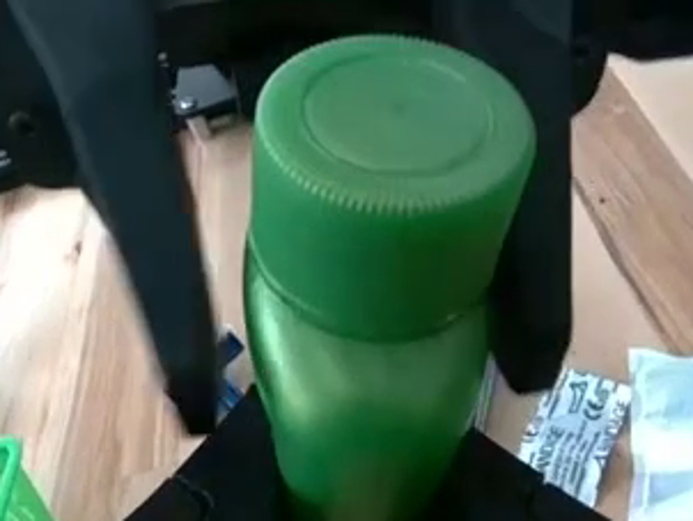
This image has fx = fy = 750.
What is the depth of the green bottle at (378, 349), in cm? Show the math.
True size ≈ 2.2 cm
Endpoints: (247, 319), (482, 373)
Size in pixels = √((482 - 247)² + (373 - 319)²) = 241 px
Distance = focal length · true size / size in pixels = 750 · 2.2 / 241 = 6.8 cm
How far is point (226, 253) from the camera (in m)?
0.402
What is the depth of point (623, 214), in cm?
32.1
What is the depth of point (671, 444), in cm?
24.3
